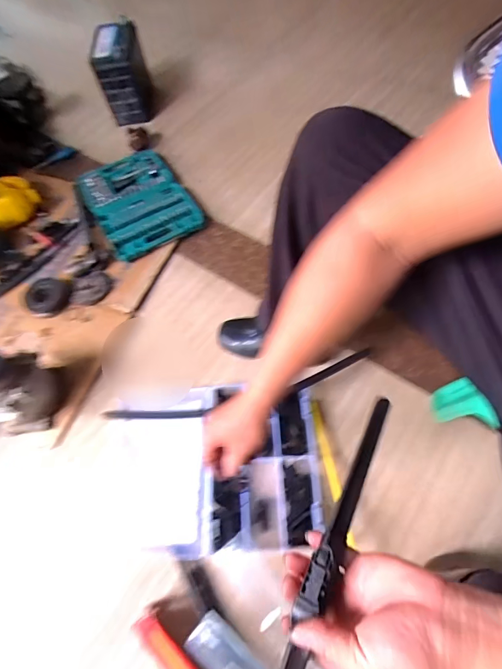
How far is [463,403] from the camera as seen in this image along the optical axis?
631 mm

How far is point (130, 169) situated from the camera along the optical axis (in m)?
1.092

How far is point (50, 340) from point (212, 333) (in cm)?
39.8

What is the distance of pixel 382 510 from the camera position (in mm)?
661

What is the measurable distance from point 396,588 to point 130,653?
616 mm

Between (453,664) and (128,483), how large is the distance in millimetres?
650

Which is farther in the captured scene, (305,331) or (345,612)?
(305,331)

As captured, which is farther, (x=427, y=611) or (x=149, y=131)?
(x=149, y=131)

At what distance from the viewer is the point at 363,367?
78.7 centimetres

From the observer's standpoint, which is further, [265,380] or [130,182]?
[130,182]

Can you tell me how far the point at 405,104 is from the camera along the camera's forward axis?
1.233 m

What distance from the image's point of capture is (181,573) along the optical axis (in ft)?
2.077

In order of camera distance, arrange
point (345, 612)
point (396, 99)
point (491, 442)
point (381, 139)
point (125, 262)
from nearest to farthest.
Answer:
point (345, 612) < point (381, 139) < point (491, 442) < point (125, 262) < point (396, 99)

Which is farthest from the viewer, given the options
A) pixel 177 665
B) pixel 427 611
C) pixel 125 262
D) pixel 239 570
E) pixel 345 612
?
pixel 125 262

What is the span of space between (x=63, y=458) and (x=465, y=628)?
76.6 centimetres

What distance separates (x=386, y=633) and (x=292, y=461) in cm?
43.7

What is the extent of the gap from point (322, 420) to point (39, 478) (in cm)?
60.8

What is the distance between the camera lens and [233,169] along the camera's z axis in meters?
1.158

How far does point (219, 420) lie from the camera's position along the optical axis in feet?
1.475

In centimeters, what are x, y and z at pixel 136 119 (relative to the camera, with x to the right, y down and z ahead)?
(-39.5, -74.2, 125.5)

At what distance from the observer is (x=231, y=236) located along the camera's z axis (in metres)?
1.000

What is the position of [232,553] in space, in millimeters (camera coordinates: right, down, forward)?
(-33, 381, 634)

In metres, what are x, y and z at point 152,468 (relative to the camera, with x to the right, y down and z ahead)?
(-0.201, 0.273, 0.740)
